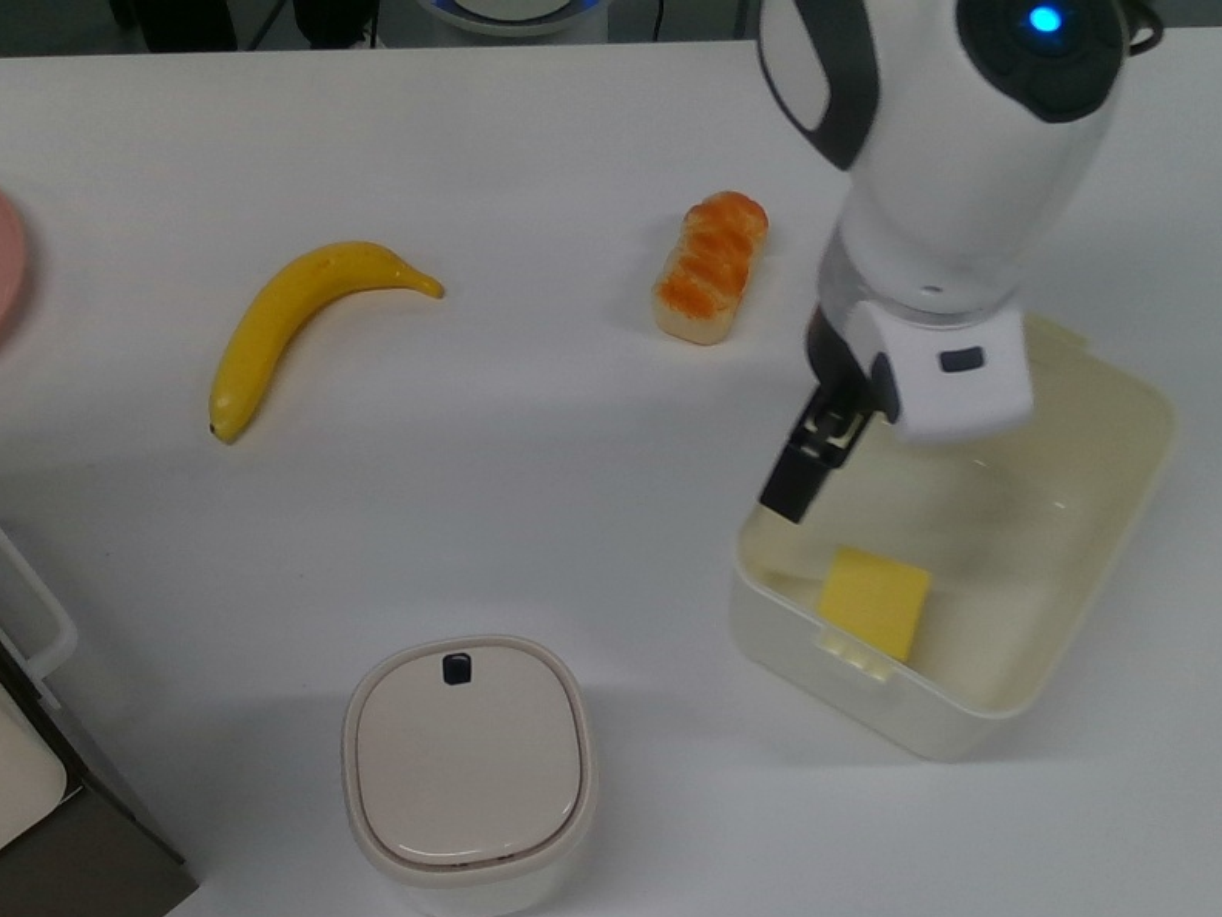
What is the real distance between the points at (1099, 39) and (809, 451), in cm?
25.4
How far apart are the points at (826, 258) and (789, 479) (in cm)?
12.9
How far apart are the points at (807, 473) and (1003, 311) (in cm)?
13.8
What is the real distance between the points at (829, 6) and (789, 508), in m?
0.274
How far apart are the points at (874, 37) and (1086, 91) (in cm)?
9.0
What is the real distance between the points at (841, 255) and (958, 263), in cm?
6.2
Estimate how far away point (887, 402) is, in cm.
63.0
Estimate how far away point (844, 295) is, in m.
0.636
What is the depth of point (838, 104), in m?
0.573
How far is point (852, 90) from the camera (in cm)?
56.4
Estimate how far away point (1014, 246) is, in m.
0.572
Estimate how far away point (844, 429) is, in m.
0.723
